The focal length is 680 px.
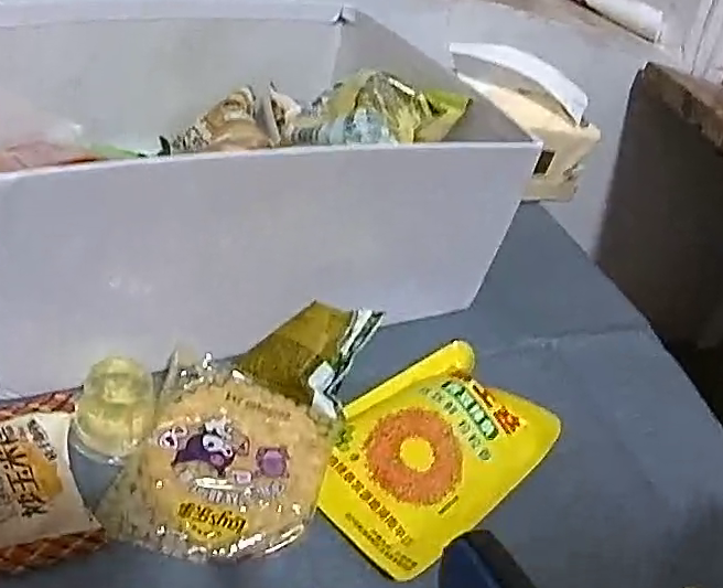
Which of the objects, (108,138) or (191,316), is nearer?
(191,316)

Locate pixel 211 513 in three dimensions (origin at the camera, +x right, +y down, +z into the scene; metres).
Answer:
(-0.054, 0.083, 0.242)

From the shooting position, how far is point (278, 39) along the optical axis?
448 millimetres

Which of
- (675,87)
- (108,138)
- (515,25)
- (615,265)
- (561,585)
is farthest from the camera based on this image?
(615,265)

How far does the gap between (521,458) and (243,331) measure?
148mm

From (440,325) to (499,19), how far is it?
35.8 centimetres

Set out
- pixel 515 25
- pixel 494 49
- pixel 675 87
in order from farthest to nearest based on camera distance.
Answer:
pixel 675 87 → pixel 515 25 → pixel 494 49

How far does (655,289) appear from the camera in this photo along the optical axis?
3.652 ft

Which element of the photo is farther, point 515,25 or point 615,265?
point 615,265

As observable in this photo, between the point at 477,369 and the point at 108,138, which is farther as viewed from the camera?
the point at 108,138

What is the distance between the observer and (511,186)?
0.358 metres

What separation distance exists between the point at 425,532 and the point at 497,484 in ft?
0.148

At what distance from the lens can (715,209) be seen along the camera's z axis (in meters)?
1.029

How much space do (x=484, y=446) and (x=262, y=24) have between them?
0.998 feet

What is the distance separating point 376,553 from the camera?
26.6cm

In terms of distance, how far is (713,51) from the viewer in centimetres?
76.9

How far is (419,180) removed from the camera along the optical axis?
0.312 m

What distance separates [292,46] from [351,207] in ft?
0.698

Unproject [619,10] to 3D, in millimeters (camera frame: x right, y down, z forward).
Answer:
(349, -351, 768)

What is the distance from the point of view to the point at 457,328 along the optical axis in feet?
1.331

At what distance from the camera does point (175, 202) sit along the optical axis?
24.5 cm

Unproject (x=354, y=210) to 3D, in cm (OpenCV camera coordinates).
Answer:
(-0.3, -3.7, 30.2)

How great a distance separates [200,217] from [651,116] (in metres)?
0.732
